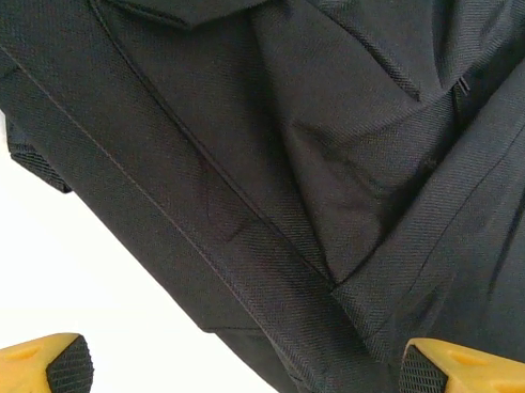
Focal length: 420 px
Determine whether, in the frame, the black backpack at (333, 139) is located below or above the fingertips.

The black backpack at (333, 139) appears above the fingertips in the frame.

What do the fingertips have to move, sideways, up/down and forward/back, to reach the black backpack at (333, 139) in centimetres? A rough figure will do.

Reaching the black backpack means the fingers travel 3 centimeters to the right, 2 centimeters up and 9 centimeters forward.

